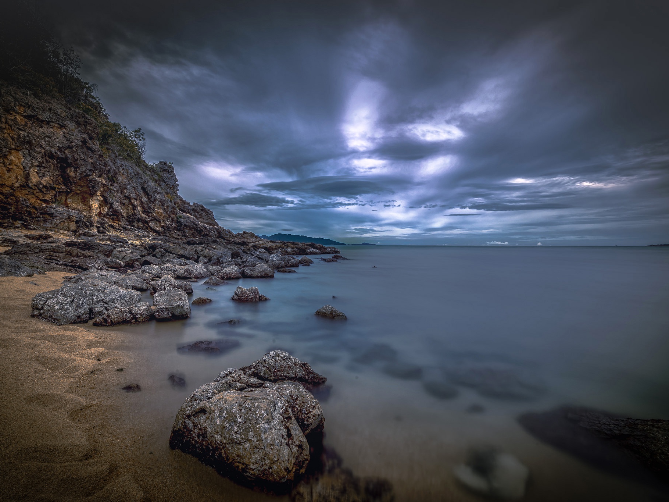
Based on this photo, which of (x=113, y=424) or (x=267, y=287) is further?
(x=267, y=287)

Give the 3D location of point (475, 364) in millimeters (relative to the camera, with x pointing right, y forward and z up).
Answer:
(3117, 5828, -2549)

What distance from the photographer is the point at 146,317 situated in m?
6.31

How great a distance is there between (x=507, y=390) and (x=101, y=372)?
6.98 metres

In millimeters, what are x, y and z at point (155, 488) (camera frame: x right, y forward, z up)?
(-1666, 2296, -2191)

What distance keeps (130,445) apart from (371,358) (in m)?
4.34

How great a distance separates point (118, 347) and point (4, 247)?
12856 millimetres

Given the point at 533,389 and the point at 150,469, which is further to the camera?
the point at 533,389

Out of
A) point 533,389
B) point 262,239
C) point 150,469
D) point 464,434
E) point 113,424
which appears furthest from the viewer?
point 262,239

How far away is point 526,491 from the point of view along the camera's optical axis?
9.41ft

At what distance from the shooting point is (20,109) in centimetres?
1437

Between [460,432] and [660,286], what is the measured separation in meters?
22.5

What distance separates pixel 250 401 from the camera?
2.68 m

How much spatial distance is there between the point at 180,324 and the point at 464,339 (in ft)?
25.7

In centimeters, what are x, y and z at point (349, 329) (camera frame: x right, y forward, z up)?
(41, 764, -234)

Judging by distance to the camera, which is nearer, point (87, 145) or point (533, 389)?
point (533, 389)

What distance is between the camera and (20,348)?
3952mm

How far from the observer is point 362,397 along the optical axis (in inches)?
169

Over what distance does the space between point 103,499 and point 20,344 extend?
394 cm

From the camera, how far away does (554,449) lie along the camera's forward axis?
3.45 meters

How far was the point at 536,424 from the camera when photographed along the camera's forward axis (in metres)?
3.95

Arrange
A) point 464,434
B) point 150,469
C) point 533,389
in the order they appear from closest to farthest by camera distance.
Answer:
point 150,469 → point 464,434 → point 533,389

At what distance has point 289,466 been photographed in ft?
8.23
